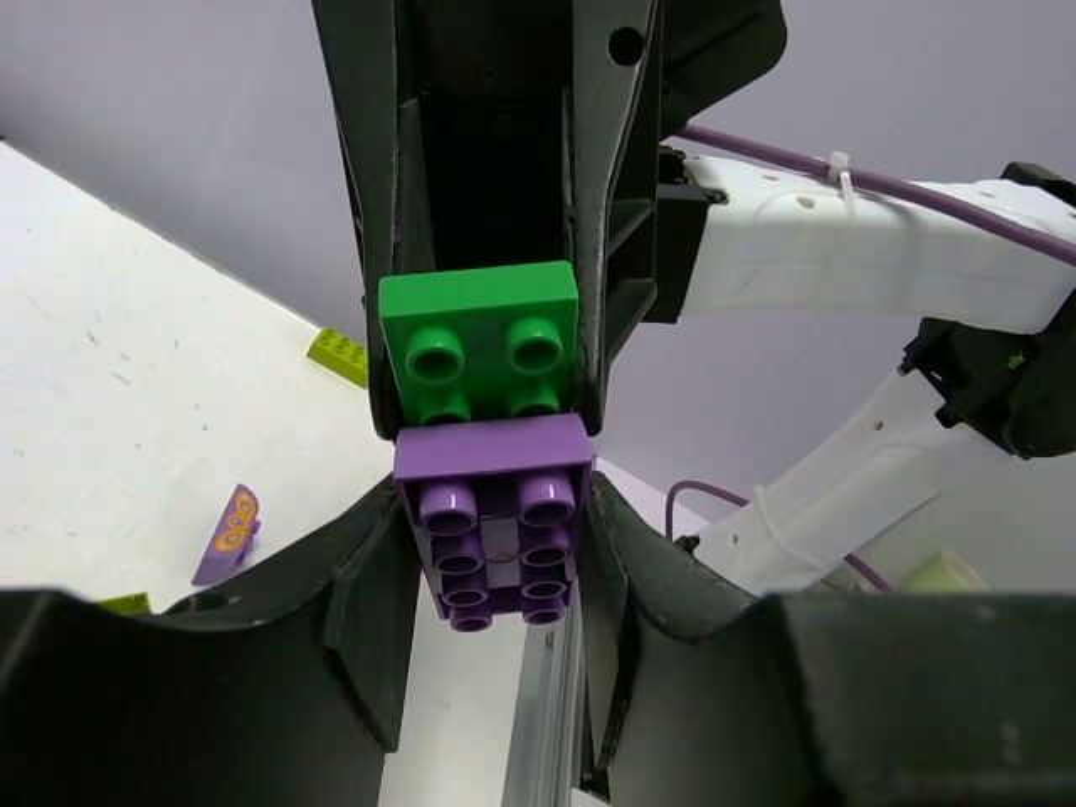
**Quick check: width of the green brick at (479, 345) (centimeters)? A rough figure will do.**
3 centimeters or so.

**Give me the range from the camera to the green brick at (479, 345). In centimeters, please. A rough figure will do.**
It's 11 centimeters away.

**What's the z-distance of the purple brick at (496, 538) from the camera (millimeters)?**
Somewhere near 125 millimeters.

